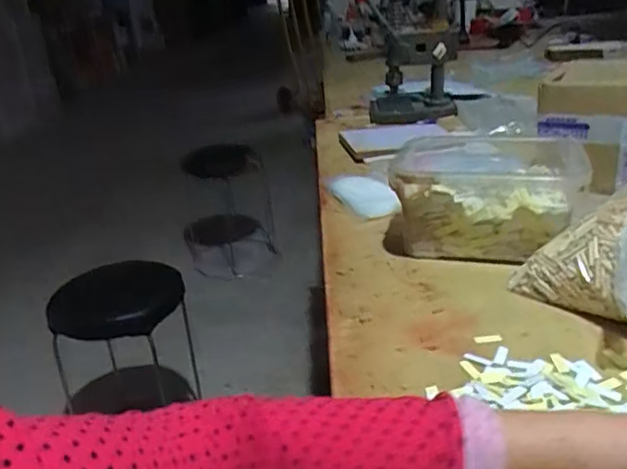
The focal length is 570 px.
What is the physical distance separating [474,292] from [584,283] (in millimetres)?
117

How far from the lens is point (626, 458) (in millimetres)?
320

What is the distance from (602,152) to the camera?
871 mm

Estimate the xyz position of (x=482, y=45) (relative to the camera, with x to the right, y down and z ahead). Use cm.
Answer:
(66.9, -75.0, 227.4)

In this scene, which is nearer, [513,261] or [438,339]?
[438,339]

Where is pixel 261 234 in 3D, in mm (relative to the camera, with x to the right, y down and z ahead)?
(-208, -2, 2281)

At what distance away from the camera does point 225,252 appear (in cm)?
233.6

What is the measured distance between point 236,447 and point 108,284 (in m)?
1.034

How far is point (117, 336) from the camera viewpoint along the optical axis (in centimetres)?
116.8

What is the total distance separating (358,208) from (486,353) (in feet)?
1.271

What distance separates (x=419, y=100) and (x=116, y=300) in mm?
866

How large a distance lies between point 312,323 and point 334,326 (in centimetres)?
128.9

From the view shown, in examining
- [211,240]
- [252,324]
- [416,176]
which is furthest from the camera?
[211,240]

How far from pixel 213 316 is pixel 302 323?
0.303 m

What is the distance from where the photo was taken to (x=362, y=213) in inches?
34.89

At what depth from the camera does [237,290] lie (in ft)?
6.608

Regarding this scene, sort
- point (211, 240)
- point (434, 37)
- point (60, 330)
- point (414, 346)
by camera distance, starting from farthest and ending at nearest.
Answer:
1. point (211, 240)
2. point (434, 37)
3. point (60, 330)
4. point (414, 346)

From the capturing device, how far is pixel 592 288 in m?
0.591

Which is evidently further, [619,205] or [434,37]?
[434,37]

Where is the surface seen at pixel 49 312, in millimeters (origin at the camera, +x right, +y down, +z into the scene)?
(-548, 162, 1190)

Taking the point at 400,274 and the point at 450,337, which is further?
the point at 400,274

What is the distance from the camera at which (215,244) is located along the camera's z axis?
2325 millimetres

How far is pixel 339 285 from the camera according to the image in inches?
27.59
